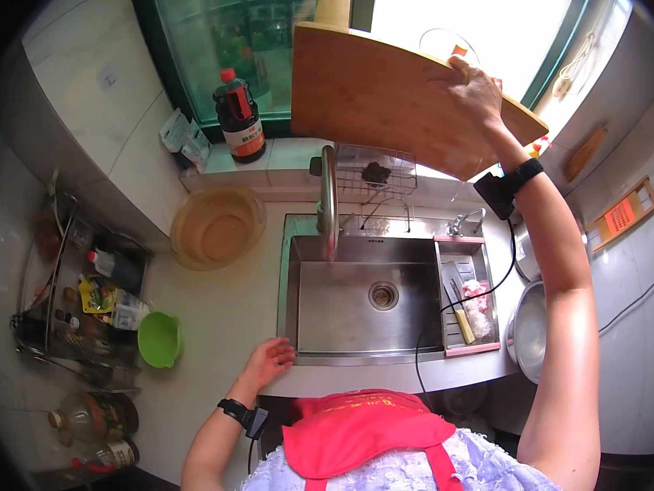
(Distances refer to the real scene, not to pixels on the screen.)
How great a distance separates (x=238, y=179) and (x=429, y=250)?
0.780m

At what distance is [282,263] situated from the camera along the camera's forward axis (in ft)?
2.365

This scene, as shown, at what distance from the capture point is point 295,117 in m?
0.490

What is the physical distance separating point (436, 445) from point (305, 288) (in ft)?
2.978

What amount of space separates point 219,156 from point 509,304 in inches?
61.70

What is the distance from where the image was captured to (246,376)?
1.460 feet

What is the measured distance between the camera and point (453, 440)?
18.6 cm

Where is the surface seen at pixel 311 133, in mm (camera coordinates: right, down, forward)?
(-39, -266, 558)

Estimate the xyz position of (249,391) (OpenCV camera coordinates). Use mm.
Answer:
(-159, 287, 423)

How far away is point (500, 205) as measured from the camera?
0.956ft

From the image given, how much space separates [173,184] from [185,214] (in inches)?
4.02

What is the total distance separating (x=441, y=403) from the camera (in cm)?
100.4

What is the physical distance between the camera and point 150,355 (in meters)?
0.499

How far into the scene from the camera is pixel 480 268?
2.439 feet

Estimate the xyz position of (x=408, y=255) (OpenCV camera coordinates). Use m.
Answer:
(0.345, 0.041, 1.026)

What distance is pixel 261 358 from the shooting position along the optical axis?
1.598 ft

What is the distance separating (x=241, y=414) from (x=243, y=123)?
0.664 metres

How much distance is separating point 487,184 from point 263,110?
2.283 feet
